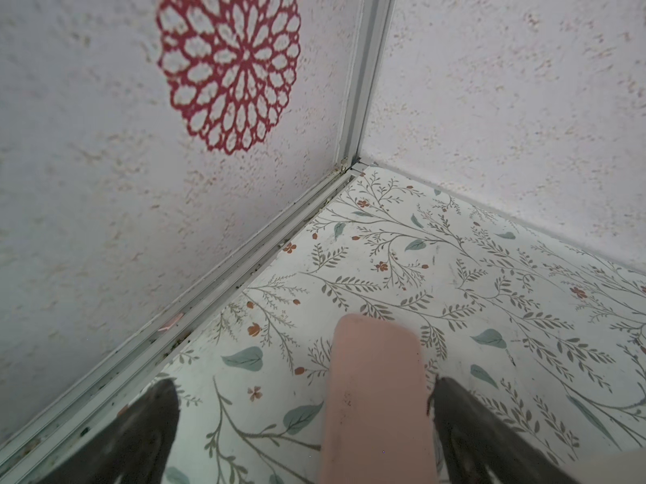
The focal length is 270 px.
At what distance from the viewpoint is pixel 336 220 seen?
0.355 m

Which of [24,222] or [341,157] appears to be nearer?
[24,222]

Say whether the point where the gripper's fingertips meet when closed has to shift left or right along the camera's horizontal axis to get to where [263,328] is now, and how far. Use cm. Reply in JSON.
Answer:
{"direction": "left", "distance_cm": 4.9}

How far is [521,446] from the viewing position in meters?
0.065

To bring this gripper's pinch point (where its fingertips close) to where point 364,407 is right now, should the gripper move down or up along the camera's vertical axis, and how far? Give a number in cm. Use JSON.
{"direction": "down", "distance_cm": 5.1}

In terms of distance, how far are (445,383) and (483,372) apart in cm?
18.7

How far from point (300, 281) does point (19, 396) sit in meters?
0.238

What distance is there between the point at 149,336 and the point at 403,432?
24.7cm

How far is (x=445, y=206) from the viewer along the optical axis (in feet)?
1.325

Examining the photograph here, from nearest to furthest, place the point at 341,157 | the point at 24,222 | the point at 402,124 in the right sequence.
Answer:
the point at 24,222 < the point at 402,124 < the point at 341,157

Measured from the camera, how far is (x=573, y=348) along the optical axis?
26.8 cm

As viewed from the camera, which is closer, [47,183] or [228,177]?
[47,183]

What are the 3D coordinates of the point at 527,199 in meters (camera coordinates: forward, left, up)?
(0.416, -0.301, 0.059)

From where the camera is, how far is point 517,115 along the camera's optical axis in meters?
0.373

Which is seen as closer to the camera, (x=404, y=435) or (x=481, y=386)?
(x=404, y=435)

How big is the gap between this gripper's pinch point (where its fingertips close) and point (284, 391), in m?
0.131

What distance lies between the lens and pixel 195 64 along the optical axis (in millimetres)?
209

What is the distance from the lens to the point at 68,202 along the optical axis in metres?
0.173

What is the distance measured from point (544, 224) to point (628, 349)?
190mm

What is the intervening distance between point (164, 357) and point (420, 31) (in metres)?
0.482

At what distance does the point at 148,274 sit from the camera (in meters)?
0.254

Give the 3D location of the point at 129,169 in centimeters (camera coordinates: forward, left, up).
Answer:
(19.9, 14.8, 5.2)

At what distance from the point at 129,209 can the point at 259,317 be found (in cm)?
13.8

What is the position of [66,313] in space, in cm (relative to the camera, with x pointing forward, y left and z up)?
(20.2, 20.2, -5.3)

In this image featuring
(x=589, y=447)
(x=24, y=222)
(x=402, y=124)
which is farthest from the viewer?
(x=402, y=124)

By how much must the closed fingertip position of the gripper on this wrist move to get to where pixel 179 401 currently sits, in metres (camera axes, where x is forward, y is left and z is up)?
(0.100, 0.100, -0.060)

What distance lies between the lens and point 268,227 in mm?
393
